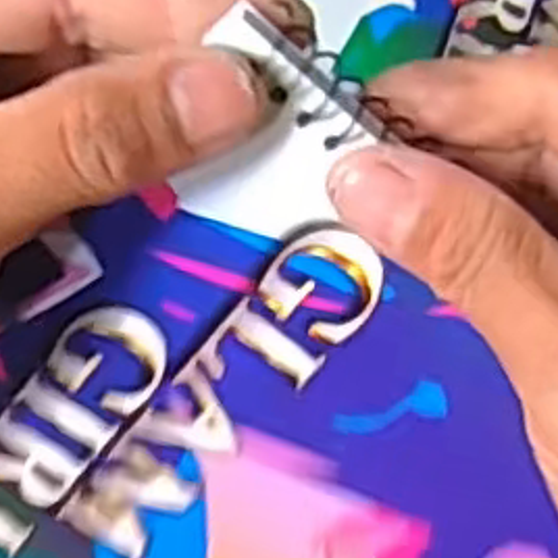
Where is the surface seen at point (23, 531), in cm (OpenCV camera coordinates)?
(-5.4, 5.3, 26.0)

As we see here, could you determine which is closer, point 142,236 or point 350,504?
point 142,236

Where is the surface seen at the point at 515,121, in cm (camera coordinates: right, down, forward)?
(3.9, -2.6, 20.7)

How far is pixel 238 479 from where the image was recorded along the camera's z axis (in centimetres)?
25.2

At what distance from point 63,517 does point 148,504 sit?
0.059 ft

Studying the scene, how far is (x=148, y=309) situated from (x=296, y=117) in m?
0.047

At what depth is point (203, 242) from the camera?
22.0 centimetres

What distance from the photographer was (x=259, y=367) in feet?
0.777

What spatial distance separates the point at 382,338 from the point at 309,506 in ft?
0.152

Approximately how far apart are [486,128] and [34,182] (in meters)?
0.076

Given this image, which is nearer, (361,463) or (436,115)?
(436,115)

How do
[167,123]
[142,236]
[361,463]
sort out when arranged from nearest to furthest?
[167,123], [142,236], [361,463]

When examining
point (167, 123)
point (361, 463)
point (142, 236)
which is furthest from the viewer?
point (361, 463)

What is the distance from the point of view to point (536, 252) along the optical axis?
0.199m

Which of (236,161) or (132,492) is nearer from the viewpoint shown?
(236,161)

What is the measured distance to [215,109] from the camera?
0.641ft

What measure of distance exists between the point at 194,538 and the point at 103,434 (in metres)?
0.032

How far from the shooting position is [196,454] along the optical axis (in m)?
0.247

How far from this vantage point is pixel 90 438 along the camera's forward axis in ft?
0.802

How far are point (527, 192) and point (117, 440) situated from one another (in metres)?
0.093

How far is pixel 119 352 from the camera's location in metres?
0.233

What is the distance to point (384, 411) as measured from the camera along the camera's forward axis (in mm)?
242

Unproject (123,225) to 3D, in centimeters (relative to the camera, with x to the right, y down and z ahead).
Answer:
(-2.7, -0.9, 21.9)
